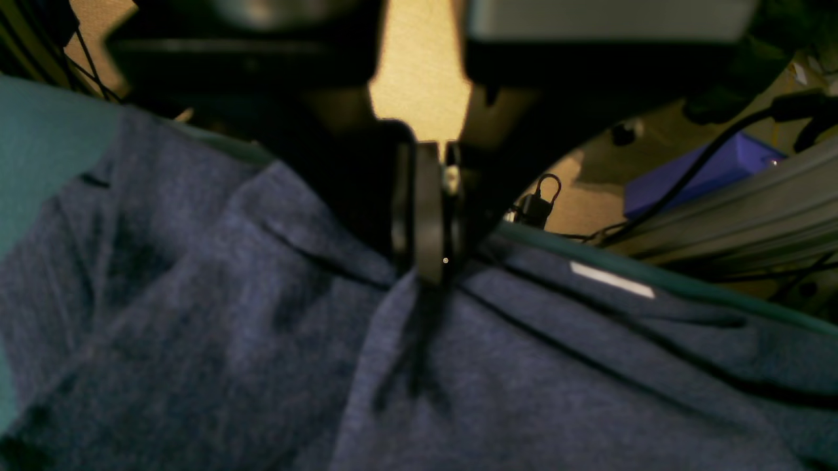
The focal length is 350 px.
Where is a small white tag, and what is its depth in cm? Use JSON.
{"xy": [611, 279], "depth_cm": 14.0}
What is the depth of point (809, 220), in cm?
24.5
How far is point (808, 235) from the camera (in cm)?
25.2
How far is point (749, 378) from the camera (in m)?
0.140
